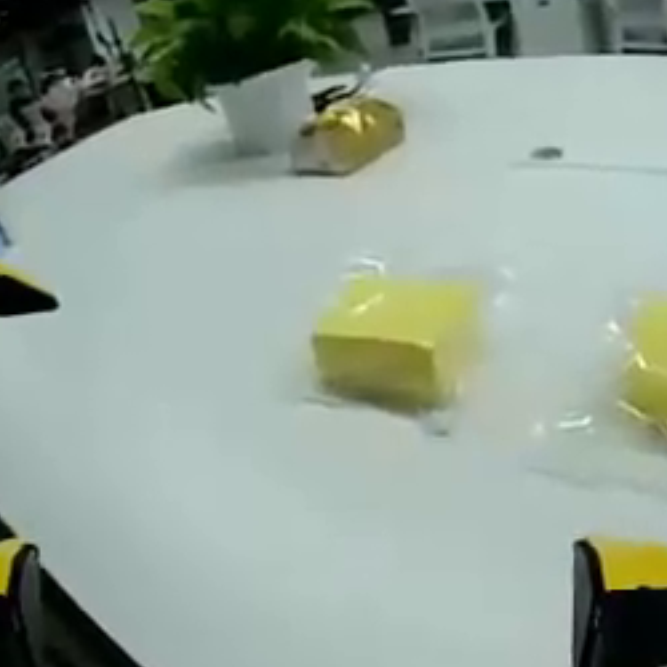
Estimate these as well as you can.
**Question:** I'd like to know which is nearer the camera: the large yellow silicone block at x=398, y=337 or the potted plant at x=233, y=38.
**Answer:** Pretty sure it's the large yellow silicone block.

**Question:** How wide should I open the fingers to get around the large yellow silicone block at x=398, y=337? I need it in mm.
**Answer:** It's about 99 mm across.

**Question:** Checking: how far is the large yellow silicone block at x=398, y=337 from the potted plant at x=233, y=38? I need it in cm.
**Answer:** Close to 59.5 cm.

